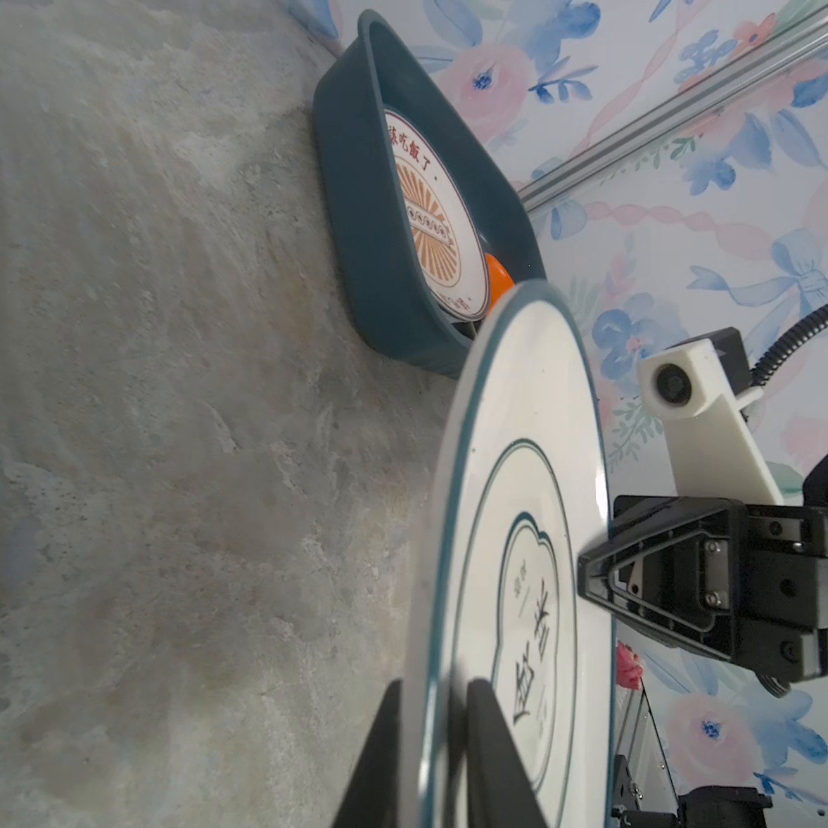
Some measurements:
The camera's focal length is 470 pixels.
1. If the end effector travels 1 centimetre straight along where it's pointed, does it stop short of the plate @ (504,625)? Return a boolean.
True
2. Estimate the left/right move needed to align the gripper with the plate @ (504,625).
For the plate @ (504,625): 1.5 centimetres to the right.
